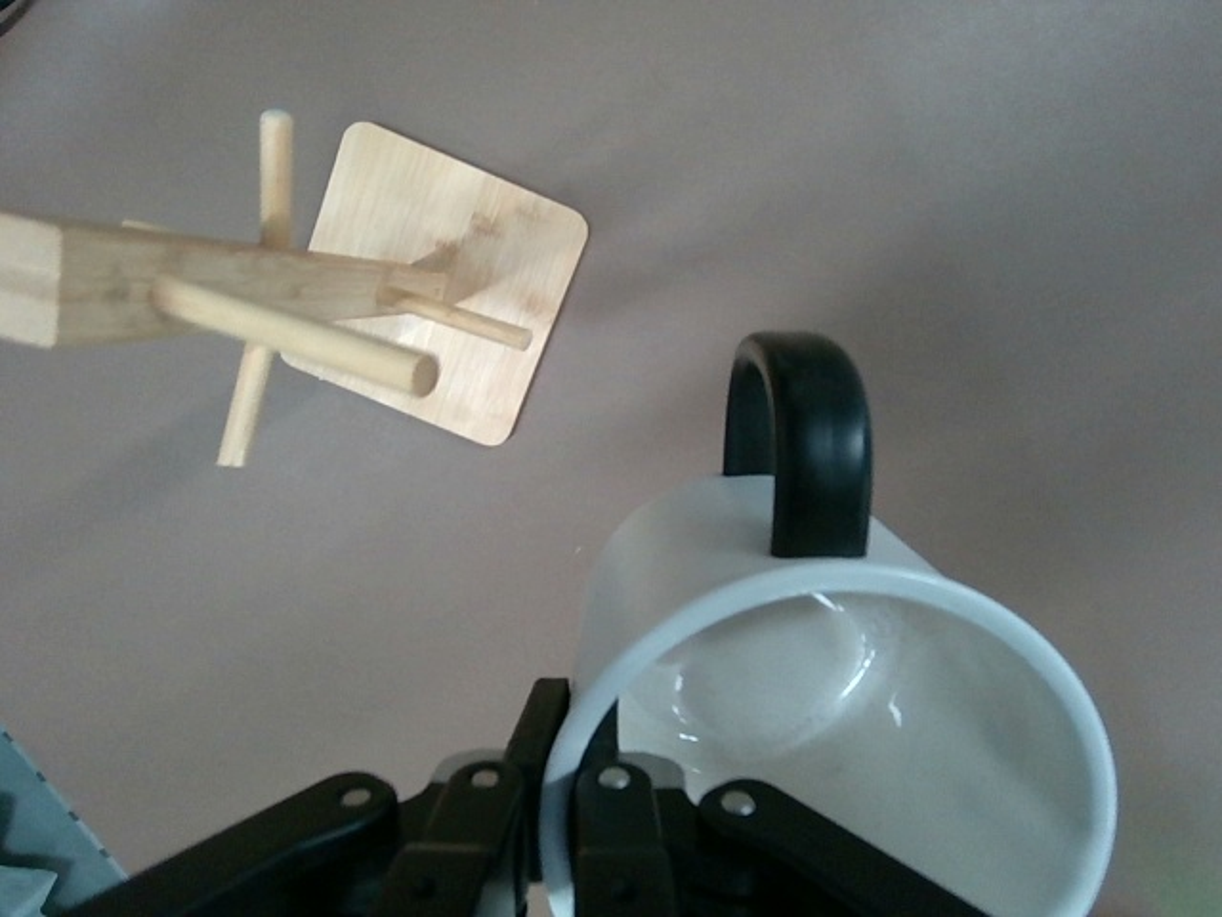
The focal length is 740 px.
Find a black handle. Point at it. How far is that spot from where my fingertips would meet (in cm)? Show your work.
Where the fingertips would meet: at (570, 746), depth ≈ 16.4 cm
Black handle: at (795, 411), depth ≈ 11.8 cm
Forward = object depth − fingertip depth = 11.8 − 16.4 = -4.6 cm
Right of the fingertips ≈ 3.9 cm
Down from the fingertips ≈ -7.1 cm
Total distance = √(forward² + right² + down²) = √((-4.6)² + 3.9² + (-7.1)²) = 9.3 cm
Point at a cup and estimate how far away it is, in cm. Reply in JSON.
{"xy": [760, 648], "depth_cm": 18.9}
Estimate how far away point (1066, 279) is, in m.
0.47
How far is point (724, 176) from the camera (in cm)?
46.1
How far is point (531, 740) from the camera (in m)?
0.13
